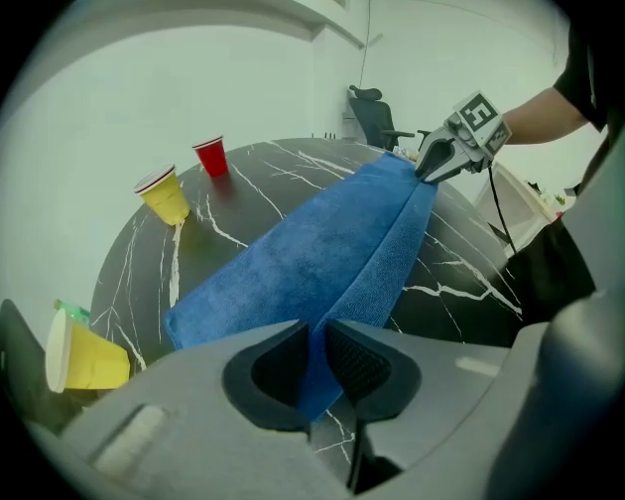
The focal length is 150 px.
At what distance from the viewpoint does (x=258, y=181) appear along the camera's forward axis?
0.856ft

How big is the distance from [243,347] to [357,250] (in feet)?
0.410

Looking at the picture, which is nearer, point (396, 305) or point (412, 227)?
point (396, 305)

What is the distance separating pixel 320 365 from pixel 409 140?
190.1 cm

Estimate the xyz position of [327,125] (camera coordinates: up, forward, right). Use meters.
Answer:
(1.115, 1.103, 0.135)

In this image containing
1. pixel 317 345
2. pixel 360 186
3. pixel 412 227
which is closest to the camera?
pixel 317 345

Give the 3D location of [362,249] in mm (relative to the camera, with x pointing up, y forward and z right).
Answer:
(0, 147, 51)

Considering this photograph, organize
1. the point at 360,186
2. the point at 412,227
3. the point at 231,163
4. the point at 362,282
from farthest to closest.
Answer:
1. the point at 231,163
2. the point at 360,186
3. the point at 412,227
4. the point at 362,282

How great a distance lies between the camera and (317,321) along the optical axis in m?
0.118

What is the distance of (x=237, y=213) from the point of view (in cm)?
20.3

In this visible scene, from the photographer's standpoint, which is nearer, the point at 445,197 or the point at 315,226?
the point at 315,226

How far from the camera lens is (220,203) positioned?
22.1cm

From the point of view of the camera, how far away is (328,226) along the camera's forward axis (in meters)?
0.179

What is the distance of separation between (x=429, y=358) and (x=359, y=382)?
4.3 centimetres

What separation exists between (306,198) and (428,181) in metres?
0.244

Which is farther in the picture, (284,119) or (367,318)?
(284,119)

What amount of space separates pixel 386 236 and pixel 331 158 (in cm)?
27.5

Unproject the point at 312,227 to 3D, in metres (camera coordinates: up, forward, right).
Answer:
(0.027, 0.179, 0.001)

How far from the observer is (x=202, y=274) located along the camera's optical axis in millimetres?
143

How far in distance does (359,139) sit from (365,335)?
1842 mm

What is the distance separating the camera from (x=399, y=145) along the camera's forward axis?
4.108ft

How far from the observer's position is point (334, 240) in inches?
6.47

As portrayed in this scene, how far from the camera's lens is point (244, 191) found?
23.9 cm
